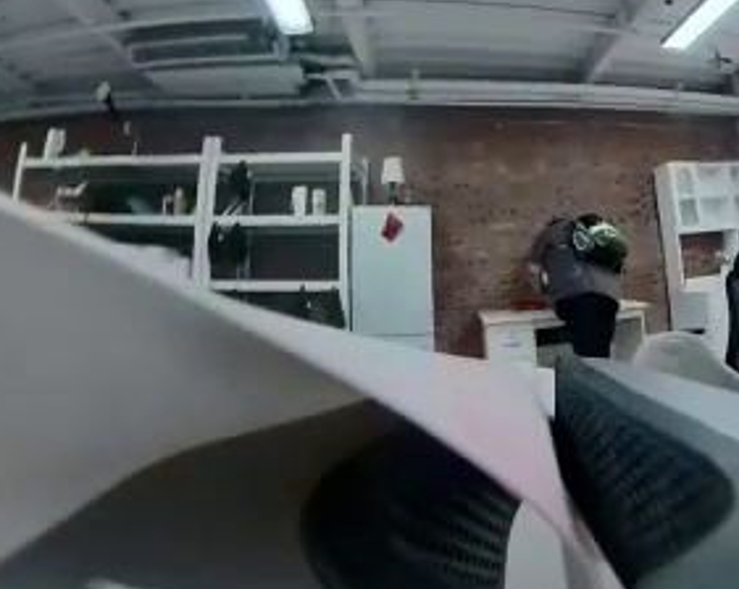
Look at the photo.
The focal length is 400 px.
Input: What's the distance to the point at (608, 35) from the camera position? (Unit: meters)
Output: About 1.995 m.
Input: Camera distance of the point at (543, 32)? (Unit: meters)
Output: About 2.206 m.
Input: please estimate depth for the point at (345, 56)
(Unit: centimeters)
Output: About 268.7 cm.
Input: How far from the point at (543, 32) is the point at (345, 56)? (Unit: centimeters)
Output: About 149.1 cm.
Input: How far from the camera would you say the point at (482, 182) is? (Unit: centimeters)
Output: About 295.7 cm.
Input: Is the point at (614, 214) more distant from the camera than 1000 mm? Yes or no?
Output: Yes.
